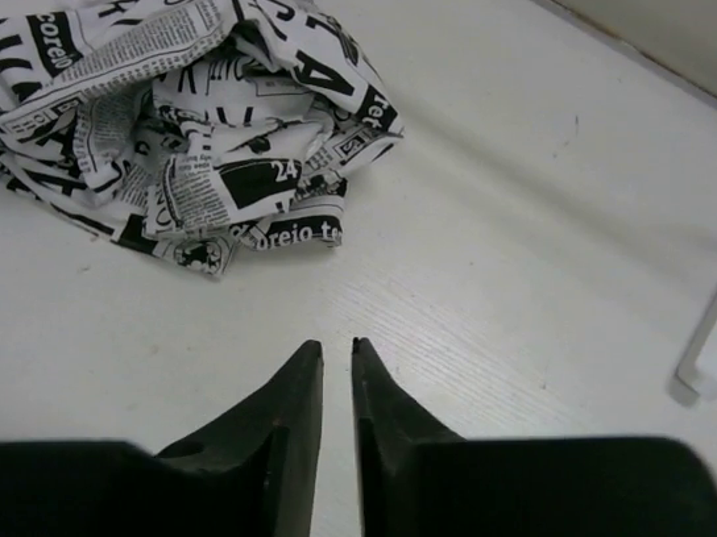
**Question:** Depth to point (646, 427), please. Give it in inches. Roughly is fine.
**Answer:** Roughly 18in from the viewpoint.

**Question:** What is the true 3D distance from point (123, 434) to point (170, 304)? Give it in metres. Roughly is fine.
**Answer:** Around 0.10m.

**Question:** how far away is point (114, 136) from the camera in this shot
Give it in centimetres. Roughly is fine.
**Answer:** About 41cm.

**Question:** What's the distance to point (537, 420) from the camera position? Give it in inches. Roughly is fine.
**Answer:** Somewhere near 17in.

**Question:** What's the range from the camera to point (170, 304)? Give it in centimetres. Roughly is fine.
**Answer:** Estimated at 42cm.

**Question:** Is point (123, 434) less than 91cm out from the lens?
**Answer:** yes

